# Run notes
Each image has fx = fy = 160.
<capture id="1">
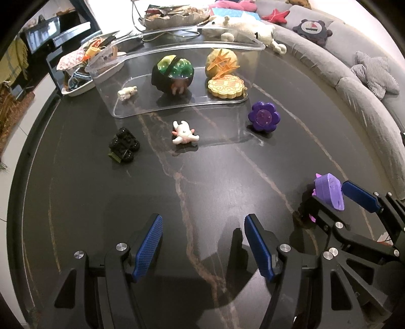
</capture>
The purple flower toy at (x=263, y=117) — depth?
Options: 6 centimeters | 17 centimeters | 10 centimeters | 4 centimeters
17 centimeters
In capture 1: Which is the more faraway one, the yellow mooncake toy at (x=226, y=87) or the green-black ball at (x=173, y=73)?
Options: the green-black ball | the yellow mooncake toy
the yellow mooncake toy
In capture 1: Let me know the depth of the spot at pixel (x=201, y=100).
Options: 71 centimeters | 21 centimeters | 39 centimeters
21 centimeters
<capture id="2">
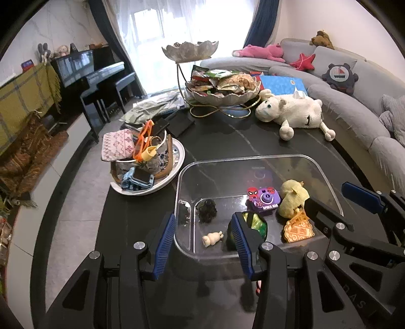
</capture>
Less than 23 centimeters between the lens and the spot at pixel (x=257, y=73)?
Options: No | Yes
No
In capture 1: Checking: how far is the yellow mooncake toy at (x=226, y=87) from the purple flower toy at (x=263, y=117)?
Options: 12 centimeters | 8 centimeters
8 centimeters
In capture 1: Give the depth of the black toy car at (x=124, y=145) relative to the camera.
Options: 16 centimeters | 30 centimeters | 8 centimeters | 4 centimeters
16 centimeters
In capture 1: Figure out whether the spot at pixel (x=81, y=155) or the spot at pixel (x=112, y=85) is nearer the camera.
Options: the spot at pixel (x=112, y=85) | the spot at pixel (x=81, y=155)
the spot at pixel (x=112, y=85)
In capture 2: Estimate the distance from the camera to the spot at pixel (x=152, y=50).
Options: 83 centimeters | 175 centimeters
175 centimeters
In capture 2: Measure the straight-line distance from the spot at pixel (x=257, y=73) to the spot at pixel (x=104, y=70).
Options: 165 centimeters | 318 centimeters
165 centimeters
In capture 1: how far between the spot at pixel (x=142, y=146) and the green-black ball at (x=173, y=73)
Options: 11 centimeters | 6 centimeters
11 centimeters
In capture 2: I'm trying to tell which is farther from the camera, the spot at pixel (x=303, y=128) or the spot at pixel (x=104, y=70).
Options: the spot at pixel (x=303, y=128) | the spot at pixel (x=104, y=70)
the spot at pixel (x=104, y=70)
